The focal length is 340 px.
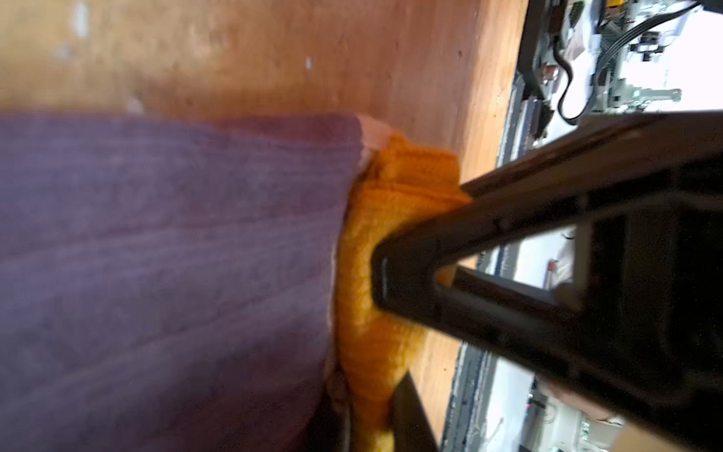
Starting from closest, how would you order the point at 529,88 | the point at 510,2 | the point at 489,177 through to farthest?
the point at 489,177 < the point at 510,2 < the point at 529,88

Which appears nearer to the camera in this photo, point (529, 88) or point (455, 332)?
point (455, 332)

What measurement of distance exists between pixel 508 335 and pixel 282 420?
0.177 ft

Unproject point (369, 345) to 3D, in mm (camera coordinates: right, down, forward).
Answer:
(2, 26, 86)

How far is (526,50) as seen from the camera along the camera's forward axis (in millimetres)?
197

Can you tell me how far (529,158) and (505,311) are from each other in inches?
1.49

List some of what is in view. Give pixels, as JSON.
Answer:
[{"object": "purple sock", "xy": [105, 288]}]

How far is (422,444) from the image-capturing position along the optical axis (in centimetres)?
7.1

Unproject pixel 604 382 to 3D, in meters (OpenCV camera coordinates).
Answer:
(0.051, 0.030, 0.075)

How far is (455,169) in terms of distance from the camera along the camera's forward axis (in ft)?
0.28

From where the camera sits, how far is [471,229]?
0.245ft

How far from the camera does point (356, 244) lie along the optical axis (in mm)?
82

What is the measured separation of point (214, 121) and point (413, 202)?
4.6cm

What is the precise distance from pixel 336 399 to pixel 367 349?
0.040 feet

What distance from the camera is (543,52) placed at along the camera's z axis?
0.21 m

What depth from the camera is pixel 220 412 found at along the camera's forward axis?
0.07 m

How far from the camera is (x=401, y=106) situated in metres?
0.10

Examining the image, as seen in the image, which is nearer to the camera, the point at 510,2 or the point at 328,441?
the point at 328,441
